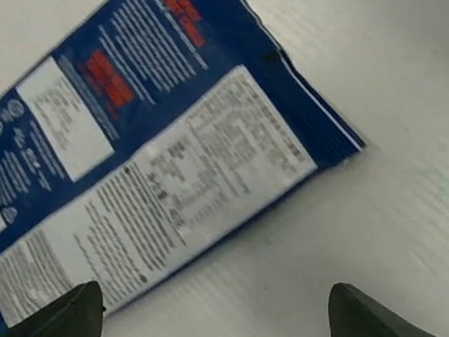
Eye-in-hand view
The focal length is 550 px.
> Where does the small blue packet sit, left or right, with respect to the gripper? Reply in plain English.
Easy: left.
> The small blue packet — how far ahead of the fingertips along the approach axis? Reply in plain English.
That'd be 4.5 inches.
